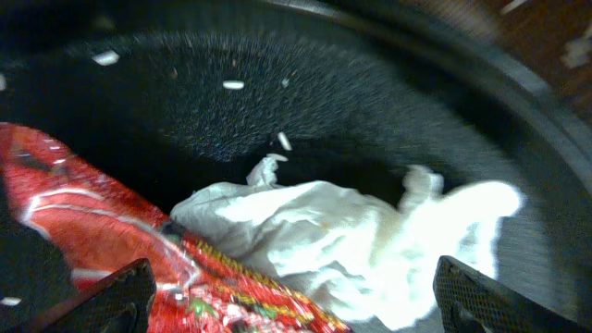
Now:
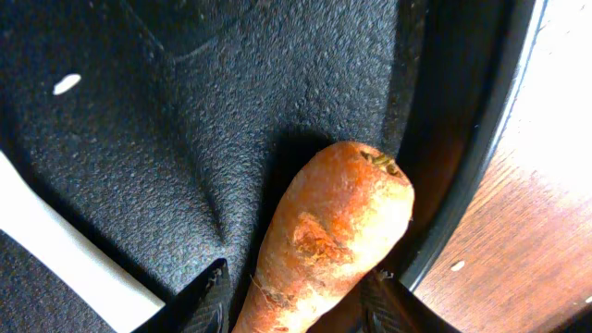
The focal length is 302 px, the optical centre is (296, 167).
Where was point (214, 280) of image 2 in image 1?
on the gripper
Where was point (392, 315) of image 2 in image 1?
on the gripper
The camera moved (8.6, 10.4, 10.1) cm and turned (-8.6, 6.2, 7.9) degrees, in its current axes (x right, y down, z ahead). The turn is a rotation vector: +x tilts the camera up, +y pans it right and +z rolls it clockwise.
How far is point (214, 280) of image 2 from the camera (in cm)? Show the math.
Same point in image 1: it moves with the camera, so can't triangulate
Depth ≈ 7.8 cm
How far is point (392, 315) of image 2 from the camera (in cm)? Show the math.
Same point in image 1: it moves with the camera, so can't triangulate
Depth ≈ 6.5 cm
